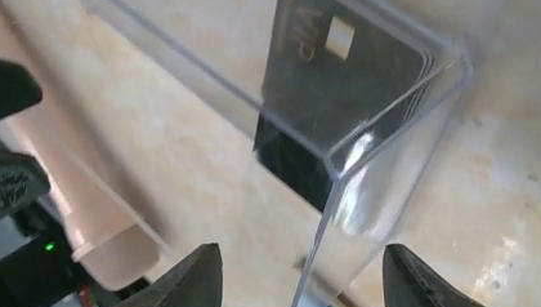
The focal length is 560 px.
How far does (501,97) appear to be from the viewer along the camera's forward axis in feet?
0.481

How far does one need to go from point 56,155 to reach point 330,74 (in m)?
0.222

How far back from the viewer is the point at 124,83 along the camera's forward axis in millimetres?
304

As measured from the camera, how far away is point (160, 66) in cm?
26.7

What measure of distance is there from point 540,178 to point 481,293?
0.056 metres

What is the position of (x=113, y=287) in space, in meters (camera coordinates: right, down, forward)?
(-0.098, 0.084, 0.357)

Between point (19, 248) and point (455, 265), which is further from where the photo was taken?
point (19, 248)

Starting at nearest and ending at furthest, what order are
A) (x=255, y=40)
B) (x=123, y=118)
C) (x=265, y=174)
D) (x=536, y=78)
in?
(x=536, y=78) → (x=255, y=40) → (x=265, y=174) → (x=123, y=118)

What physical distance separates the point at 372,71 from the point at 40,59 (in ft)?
0.880

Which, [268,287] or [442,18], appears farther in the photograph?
[268,287]

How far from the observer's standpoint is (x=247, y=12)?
0.205m

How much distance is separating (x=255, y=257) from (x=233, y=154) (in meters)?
0.064

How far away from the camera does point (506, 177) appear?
0.514 ft

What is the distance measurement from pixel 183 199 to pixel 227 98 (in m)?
0.099

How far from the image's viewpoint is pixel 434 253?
194mm

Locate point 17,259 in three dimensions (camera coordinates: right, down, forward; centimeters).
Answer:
(-22.5, 9.5, 51.2)

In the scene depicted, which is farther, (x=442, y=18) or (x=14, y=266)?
(x=14, y=266)

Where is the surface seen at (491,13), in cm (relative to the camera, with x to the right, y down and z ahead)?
(5.6, -3.5, 13.8)

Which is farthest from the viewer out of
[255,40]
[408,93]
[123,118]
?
[123,118]

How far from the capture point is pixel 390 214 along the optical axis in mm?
200

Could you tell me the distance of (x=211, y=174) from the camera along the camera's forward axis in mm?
283

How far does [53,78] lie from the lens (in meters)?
0.369

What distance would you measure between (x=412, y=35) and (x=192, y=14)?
0.104 m
